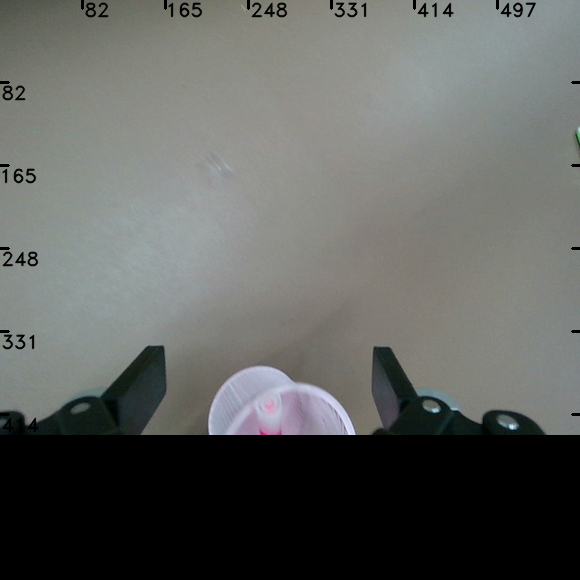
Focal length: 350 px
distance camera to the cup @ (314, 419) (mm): 238
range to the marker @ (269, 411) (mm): 238
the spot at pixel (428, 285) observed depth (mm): 368
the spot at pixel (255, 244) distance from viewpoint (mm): 322
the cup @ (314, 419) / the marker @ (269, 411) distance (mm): 31
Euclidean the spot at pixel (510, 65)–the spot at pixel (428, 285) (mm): 337
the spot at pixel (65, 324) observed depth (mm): 266
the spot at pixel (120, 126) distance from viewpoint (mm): 306
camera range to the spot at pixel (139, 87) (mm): 318
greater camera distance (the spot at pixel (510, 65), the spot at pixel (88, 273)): spot at pixel (510, 65)
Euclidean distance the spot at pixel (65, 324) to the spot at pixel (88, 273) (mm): 41
